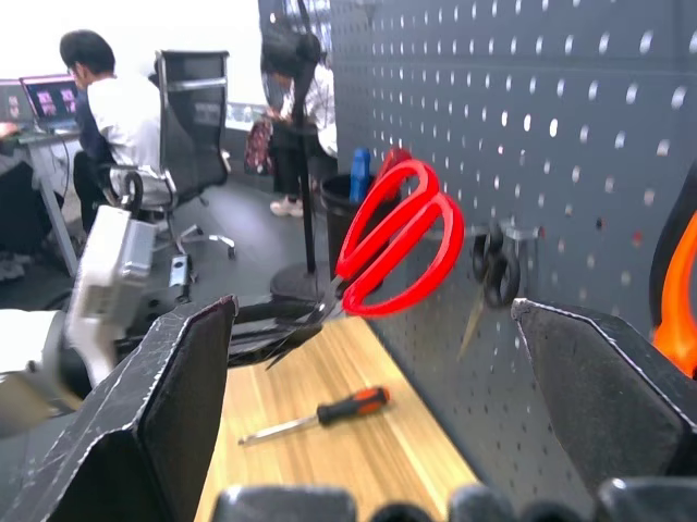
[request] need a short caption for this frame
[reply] Wrist-cam view of a pegboard workstation
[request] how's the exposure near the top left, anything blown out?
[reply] Yes, the bright area behind the seated person is washed out to white.
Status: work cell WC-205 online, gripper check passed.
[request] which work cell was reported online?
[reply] WC-205
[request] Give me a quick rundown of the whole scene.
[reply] A pair of red-handled scissors is up in front of a grey pegboard, with a screwdriver lying on a wooden surface below. Dark gripper fingers frame the view, and part of a white robot arm shows on the left. Behind that is an office area with a person sitting at a desk and someone else further back.
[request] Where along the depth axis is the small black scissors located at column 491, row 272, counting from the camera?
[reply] Approximately 12.2 in.
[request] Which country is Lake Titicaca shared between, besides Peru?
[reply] Bolivia
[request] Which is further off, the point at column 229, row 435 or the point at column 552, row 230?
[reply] The point at column 229, row 435.
